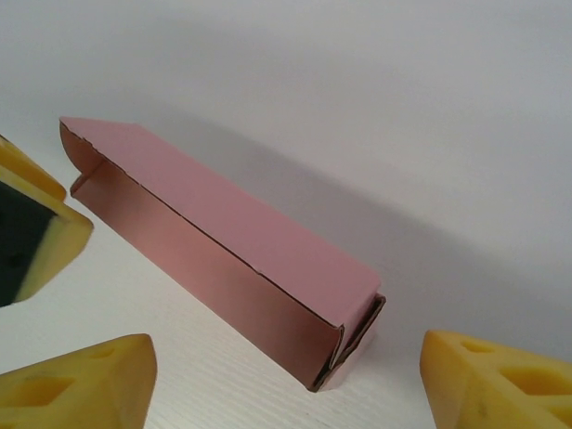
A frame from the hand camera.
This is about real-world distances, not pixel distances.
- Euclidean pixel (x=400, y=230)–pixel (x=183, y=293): 0.153 m
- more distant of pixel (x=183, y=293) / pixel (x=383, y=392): Pixel (x=183, y=293)
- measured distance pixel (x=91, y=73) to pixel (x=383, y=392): 0.387 m
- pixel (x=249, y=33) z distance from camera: 0.348 m
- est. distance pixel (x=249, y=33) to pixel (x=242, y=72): 0.050 m
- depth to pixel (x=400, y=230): 0.241 m
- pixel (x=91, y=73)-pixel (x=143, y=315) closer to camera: Pixel (x=143, y=315)
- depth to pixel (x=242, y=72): 0.327 m
